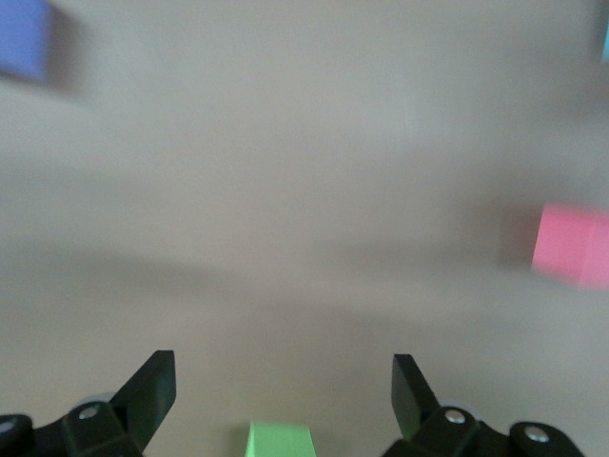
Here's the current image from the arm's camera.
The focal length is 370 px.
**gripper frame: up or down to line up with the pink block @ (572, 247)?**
up

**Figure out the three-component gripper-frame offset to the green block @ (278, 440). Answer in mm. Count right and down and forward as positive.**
-19, +164, +190

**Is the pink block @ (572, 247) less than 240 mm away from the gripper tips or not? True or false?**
false

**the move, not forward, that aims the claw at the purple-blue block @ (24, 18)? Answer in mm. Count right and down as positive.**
-189, -204

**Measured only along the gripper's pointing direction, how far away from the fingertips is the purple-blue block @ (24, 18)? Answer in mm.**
112

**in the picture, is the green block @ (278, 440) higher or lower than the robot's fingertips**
lower

